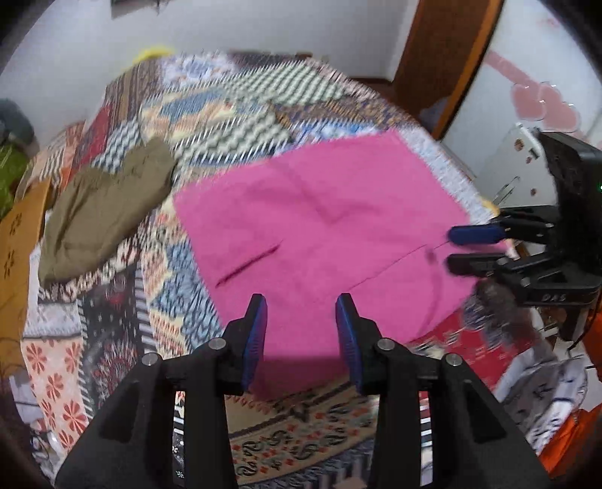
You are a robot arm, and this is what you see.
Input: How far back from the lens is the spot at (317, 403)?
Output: 10.9 centimeters or so.
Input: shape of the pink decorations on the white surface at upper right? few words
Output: heart-shaped
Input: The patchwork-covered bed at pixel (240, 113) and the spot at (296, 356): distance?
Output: It comes to 36.1 centimeters.
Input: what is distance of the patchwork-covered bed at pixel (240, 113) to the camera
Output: The depth is 32.9 centimeters.
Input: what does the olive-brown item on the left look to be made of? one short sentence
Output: It looks like it's made of soft fabric.
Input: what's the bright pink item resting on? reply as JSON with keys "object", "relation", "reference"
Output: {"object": "pink cloth", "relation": "on", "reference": "patchwork bedspread"}
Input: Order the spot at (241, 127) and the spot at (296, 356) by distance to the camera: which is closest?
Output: Should be the spot at (296, 356).
